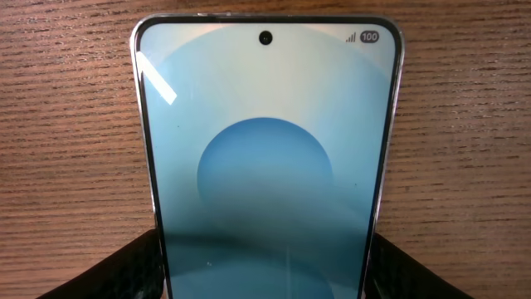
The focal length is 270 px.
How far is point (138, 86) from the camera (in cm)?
7.4
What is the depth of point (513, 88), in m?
0.08
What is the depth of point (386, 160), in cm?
8.0
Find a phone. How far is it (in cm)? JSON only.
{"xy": [268, 88], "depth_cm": 7.2}
